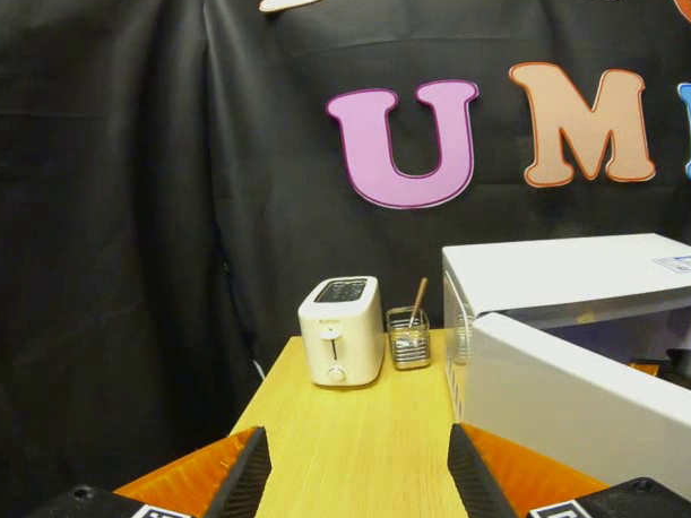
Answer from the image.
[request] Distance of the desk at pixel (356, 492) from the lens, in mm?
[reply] 334 mm
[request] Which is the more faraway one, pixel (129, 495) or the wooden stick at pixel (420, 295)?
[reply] the wooden stick at pixel (420, 295)
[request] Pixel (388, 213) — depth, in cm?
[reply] 72.0 cm
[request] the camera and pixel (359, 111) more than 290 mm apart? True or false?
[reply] true
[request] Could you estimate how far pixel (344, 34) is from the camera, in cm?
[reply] 65.1 cm
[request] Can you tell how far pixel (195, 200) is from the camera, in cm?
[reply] 72.2 cm
